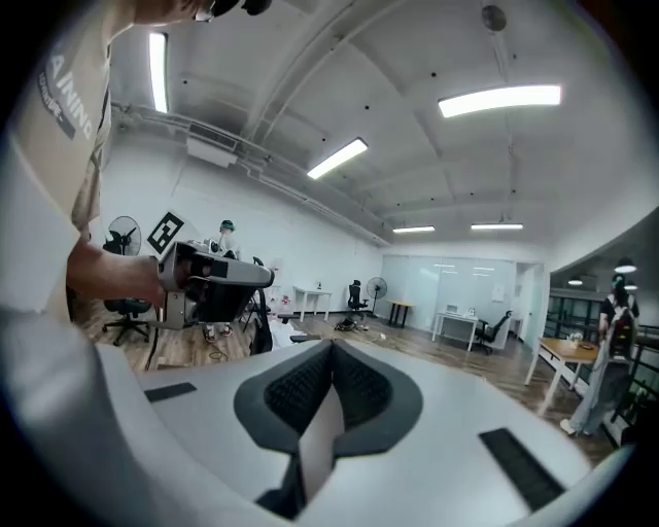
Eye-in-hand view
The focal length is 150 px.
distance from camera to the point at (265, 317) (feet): 3
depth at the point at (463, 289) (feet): 11
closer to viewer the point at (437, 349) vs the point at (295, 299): point at (437, 349)
